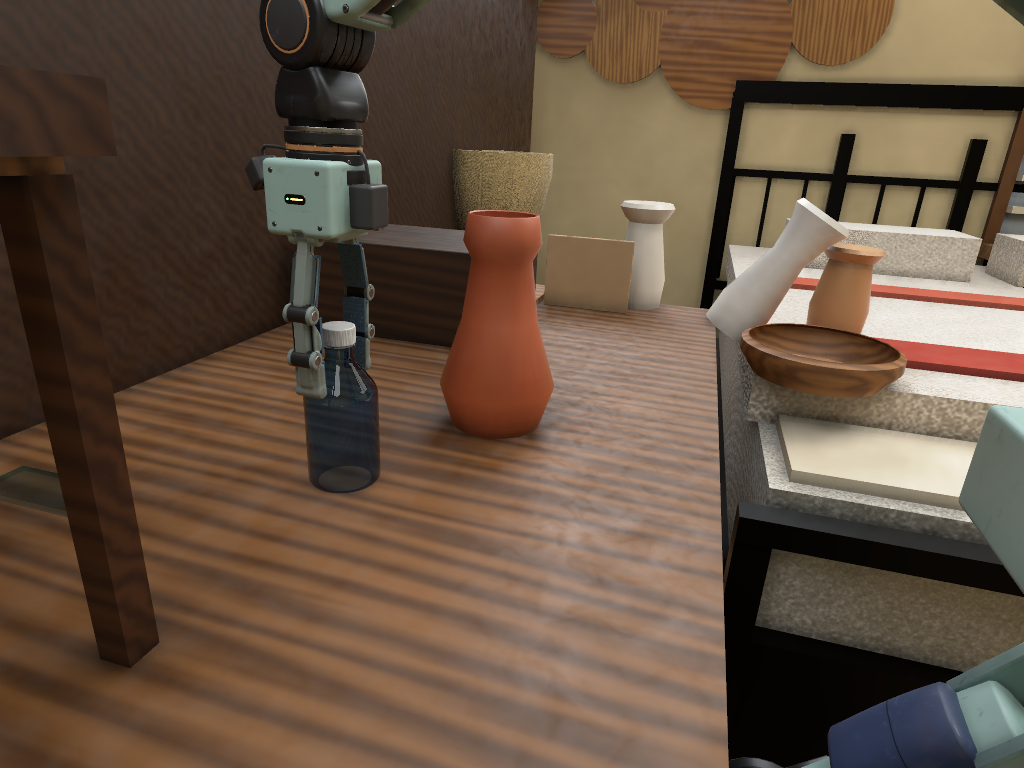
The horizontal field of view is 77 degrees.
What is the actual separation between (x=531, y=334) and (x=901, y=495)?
0.591 m

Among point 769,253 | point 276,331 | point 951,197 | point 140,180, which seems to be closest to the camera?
point 140,180

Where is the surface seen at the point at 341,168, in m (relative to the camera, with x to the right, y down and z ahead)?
(-0.137, -0.173, 0.515)

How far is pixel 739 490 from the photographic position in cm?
126.0

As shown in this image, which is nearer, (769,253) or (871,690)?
(871,690)

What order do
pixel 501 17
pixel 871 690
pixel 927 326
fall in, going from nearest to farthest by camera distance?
1. pixel 871 690
2. pixel 927 326
3. pixel 501 17

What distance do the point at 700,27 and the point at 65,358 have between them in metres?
2.772

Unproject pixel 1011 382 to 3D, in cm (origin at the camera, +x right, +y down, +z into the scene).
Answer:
(88.5, -0.3, 113.4)

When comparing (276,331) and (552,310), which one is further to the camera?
(552,310)

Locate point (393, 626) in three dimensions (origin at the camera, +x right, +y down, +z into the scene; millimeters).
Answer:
(-84, 172, 455)

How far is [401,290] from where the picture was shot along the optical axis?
1062 mm

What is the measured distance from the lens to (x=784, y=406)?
1.122 m

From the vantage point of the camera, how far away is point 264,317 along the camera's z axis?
1.094m

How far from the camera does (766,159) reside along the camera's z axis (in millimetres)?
2626

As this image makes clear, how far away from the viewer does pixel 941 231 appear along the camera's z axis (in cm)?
220.0

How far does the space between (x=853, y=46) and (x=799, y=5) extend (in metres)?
0.255

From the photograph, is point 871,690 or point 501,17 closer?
point 871,690

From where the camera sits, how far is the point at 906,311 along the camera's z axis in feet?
5.364

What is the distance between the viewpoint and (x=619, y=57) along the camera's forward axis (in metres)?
2.638

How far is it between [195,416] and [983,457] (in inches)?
30.60

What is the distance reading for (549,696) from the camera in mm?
404

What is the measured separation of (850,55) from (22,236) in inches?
112.01

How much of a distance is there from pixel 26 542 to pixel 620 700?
1.599ft
